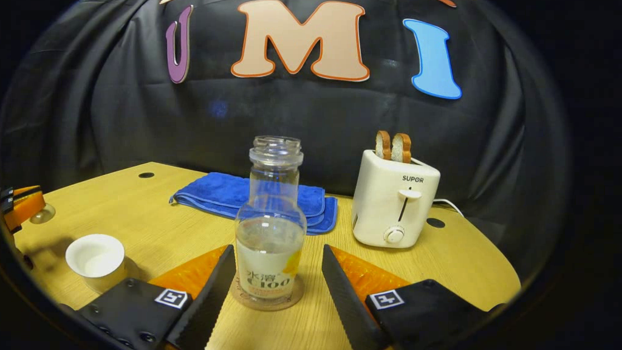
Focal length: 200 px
the wooden table at (149, 228) observed depth (inches): 10.0
depth to the round coaster at (265, 302) (inches): 6.5
depth of the white toaster at (395, 204) (inches): 10.9
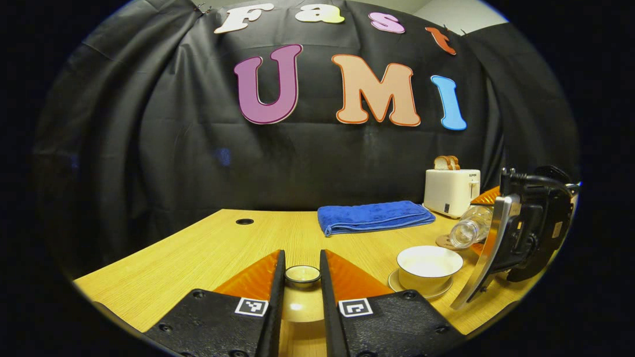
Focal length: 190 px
the wooden table at (211, 249) observed depth (inches): 11.1
depth to the folded blue towel at (374, 215) (inches): 19.7
depth of the coaster at (443, 241) (inches): 11.9
